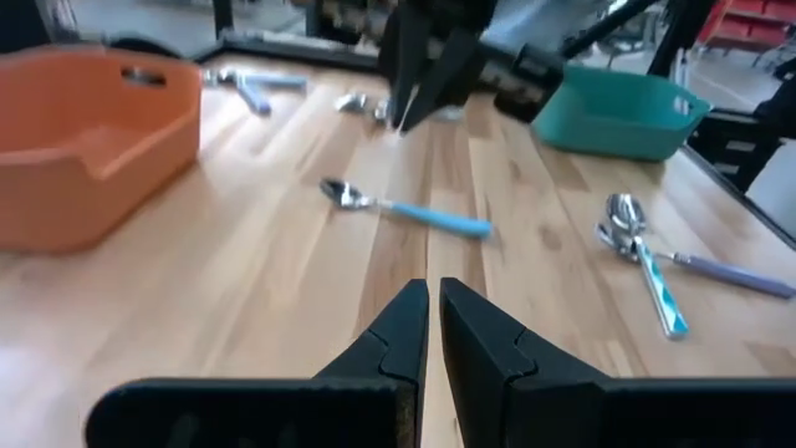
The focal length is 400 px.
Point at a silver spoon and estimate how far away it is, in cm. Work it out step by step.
Position in the image: (341, 192)
Edges: (321, 188), (488, 234)
Span in pixels = √((488 − 321)² + (234 − 188)²) = 173 px
Real span ≈ 15.3 cm
Distance = focal length × real span / span in pixels = 400 × 15.3 / 173 = 35.4 cm
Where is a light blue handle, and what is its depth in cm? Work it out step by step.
Position in the image: (474, 228)
Edges: (394, 210), (490, 231)
Span in pixels = √((490 − 394)² + (231 − 210)²) = 98 px
Real span ≈ 8.6 cm
Distance = focal length × real span / span in pixels = 400 × 8.6 / 98 = 35.1 cm
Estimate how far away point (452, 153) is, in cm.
47.3
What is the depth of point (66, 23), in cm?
325.2
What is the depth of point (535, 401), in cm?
5.2
